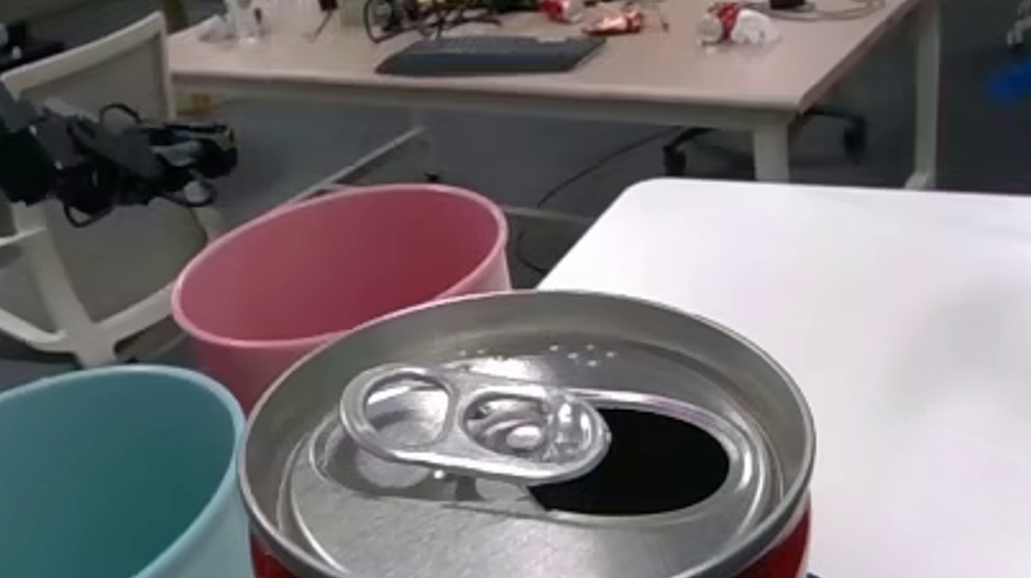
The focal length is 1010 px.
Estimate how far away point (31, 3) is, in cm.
666.5
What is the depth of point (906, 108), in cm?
343.1
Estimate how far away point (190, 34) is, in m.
2.568
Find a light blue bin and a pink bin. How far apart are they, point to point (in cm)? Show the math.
Light blue bin: at (83, 558), depth ≈ 44.2 cm
Pink bin: at (249, 308), depth ≈ 53.7 cm
Offset in the image plane ≈ 11.5 cm
Depth offset = 53.7 - 44.2 = 9.5 cm
Straight-line distance = sqrt(offset in the image plane^2 + depth offset^2) = sqrt(11.5^2 + 9.5^2) = 14.9 cm
